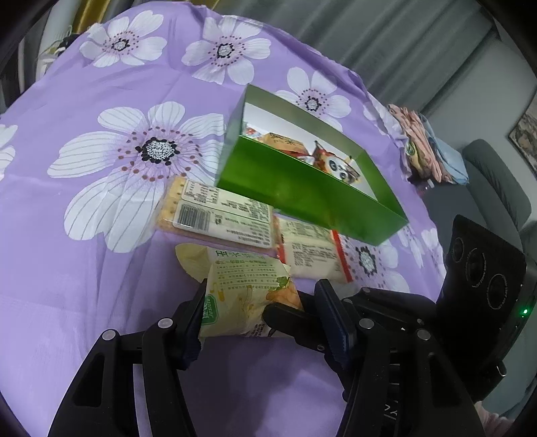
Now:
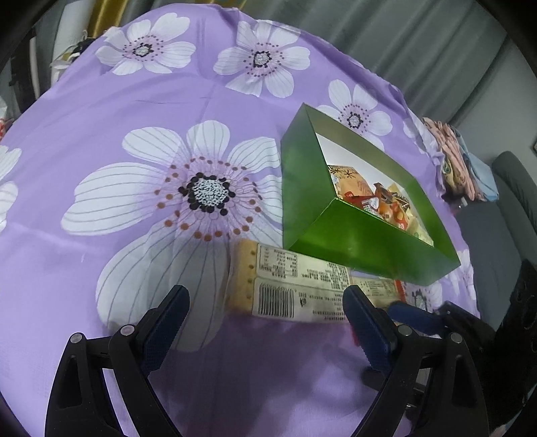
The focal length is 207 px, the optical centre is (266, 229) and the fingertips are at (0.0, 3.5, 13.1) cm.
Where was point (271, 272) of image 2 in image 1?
[193, 197]
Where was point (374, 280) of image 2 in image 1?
[303, 223]
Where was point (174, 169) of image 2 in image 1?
[134, 135]
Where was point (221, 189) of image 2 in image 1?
[169, 148]
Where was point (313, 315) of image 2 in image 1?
[226, 232]
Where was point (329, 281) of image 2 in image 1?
[247, 211]
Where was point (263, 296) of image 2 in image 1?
[183, 213]
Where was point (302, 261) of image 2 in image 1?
[223, 194]
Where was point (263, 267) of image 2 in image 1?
[187, 193]
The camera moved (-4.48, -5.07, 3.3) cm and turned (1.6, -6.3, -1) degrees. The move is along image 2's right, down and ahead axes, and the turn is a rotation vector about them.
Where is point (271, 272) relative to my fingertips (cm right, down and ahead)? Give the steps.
In image 1: (193, 197)
Lens distortion: small
Corrected for the turn = (193, 197) rotated by (-1.6, 6.3, 1) degrees = (218, 203)
Parallax in y = 203 - 272 = -69 px
Pixels from centre = 203 - 229 = -26 px
Depth = (focal length * move down - pixels from centre * move ahead) / parallax = (207 * (-5.07) - (-26) * 3.3) / (-69) = (-1049.49 - (-85.8)) / (-69) = -963.69 / (-69) = 14.0 cm
Right of the camera = (x - centre x) * depth / focal length = (271 - 266) * 14.0 / 207 = 0.3 cm
Down from the camera = (y - centre y) * depth / focal length = (272 - 229) * 14.0 / 207 = 2.9 cm
Offset = (right, down, depth) - fingertips = (0.3, 2.9, 14.0) - (0.0, 3.5, 13.1) = (0.3, -0.6, 0.9) cm
Between the fingers? maybe
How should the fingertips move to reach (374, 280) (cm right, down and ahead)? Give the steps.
In image 1: (303, 223)
Lens distortion: too large to triangulate
Estimated depth ≈ 18.6 cm
Right of the camera ≈ 11.0 cm
Down from the camera ≈ 5.2 cm
Offset = (right, down, depth) - fingertips = (11.0, 5.2, 18.6) - (0.0, 3.5, 13.1) = (11.0, 1.7, 5.5) cm
Between the fingers? no
